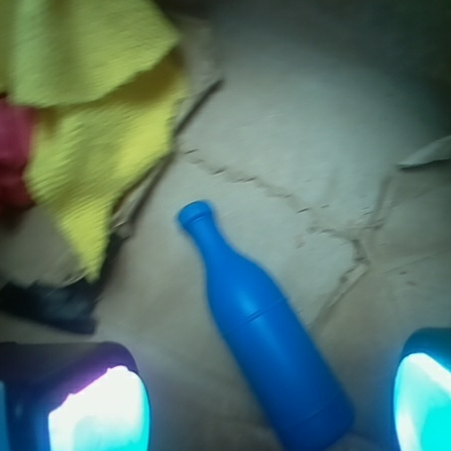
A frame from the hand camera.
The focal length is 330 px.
Operator: Width of the small bright-blue plastic bottle please.
[1] 3.0 centimeters
[2] 1.5 centimeters
[3] 0.8 centimeters
Robot: 1
Operator: Estimate the camera's range to the small bright-blue plastic bottle.
[1] 2.8 centimeters
[2] 6.1 centimeters
[3] 12.9 centimeters
[4] 1.3 centimeters
Robot: 3
Operator: Actual length of the small bright-blue plastic bottle, please.
[1] 24.4 centimeters
[2] 11.4 centimeters
Robot: 2
